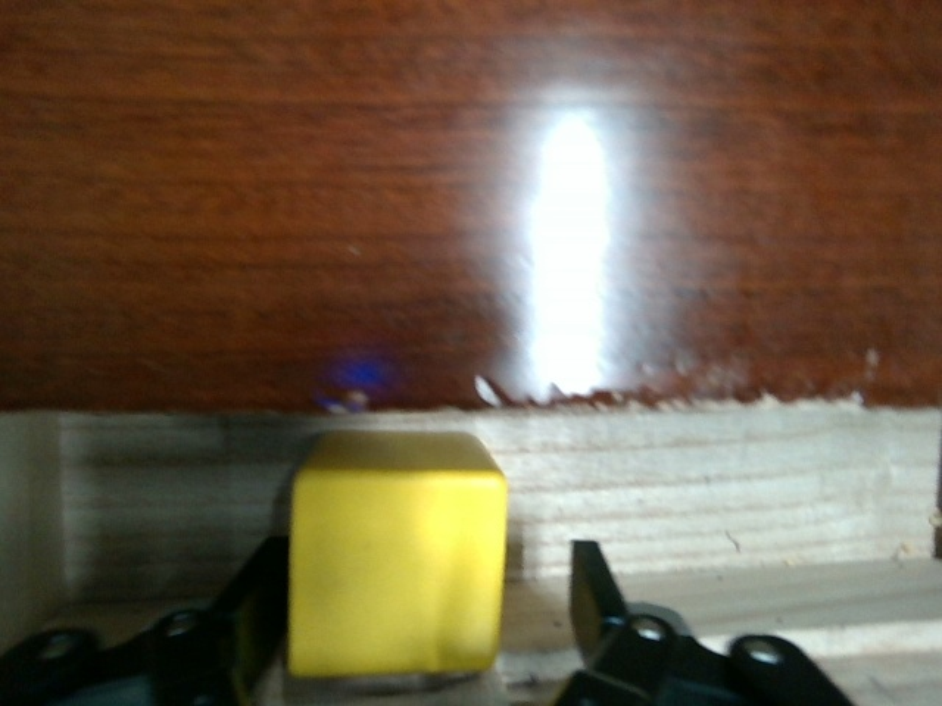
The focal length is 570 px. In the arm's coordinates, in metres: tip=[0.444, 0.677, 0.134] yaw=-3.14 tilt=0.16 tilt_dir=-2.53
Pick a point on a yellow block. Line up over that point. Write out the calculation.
Yellow block: at (398, 514)
Going straight down, the gripper lands at: (437, 562)
Gap right in the image: about -0.012 m
Gap up in the image: about 0.024 m
Image right, in the arm's axes = (cos(yaw), sin(yaw)) = (cos(-3.14), sin(-3.14)) = (-1.000, -0.002)
Image up, in the arm's axes = (-sin(yaw), cos(yaw)) = (0.002, -1.000)
Move = gap right * image right + gap up * image up = -0.012 * (-1.000, -0.002) + 0.024 * (0.002, -1.000) = (0.012, -0.024) m
New position = tip + move = (0.444, 0.677) + (0.012, -0.024) = (0.456, 0.653) m
Distance to move = sqrt(0.012^2 + (-0.024)^2) = 0.027 m
Lined up before moving (within 0.02 m)? 0.027 >= 0.02, so no
